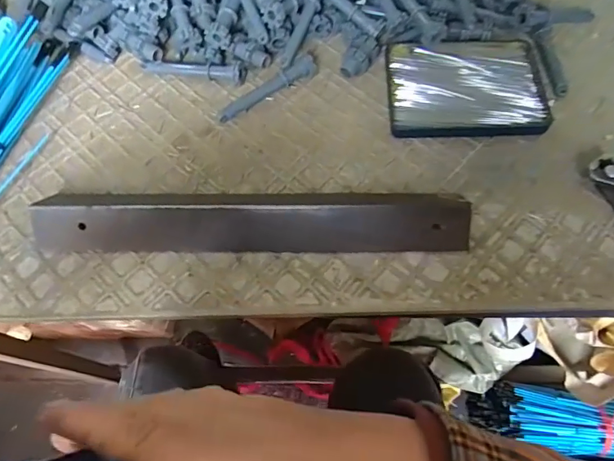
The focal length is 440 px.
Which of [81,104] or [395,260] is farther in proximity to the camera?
[81,104]

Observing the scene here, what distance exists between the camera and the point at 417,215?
312 mm

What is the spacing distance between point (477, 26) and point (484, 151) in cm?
11.7

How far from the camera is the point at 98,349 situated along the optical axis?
104.4cm

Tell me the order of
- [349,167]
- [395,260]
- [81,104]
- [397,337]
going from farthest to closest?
1. [397,337]
2. [81,104]
3. [349,167]
4. [395,260]

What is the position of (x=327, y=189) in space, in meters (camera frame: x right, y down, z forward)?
(0.016, -0.032, 0.346)

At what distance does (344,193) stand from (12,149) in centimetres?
28.2

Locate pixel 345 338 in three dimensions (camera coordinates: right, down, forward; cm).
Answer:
(8.4, 23.9, 97.0)

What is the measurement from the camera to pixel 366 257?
32.1 centimetres

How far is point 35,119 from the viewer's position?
1.257 feet

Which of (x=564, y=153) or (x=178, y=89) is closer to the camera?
(x=564, y=153)

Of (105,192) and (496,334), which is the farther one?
(496,334)

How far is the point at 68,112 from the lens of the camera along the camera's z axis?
0.384 m

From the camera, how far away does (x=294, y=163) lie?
0.356 metres

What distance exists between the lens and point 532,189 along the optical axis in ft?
1.102

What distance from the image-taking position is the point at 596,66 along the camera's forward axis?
385mm

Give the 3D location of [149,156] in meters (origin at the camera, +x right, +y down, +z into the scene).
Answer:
(-0.131, -0.061, 0.363)

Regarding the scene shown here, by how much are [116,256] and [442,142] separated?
0.273 m

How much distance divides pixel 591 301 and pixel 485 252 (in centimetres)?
7.5

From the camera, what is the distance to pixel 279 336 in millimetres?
1020

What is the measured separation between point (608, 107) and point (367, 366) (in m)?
0.425

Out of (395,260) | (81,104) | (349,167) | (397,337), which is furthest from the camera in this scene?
(397,337)

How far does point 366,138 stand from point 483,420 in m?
0.752
